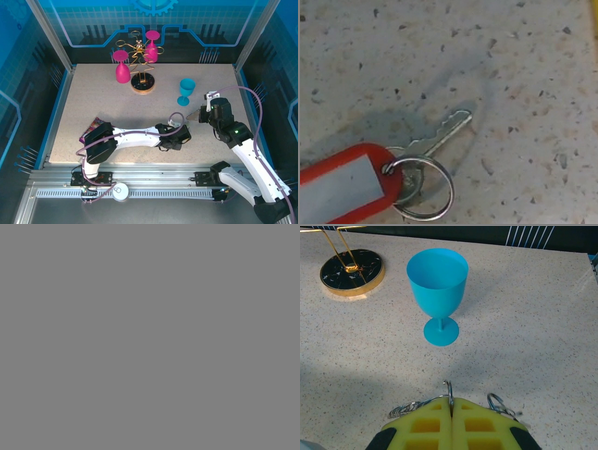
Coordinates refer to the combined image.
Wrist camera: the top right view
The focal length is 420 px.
The depth at pixel <397, 85> is 13.5 cm.
The depth at the red key at <317, 198> is 13.1 cm.
Along the camera's viewing axis, pixel <404, 198> is 13.5 cm out.
As the crow flies, pixel <408, 27> to the red key at <317, 198> is 6.0 cm.
Pixel <408, 27> appears at a camera distance of 13.5 cm.
The distance between the lens and pixel <436, 23> is 13.7 cm.
The range from the camera to pixel <352, 213> is 12.9 cm.
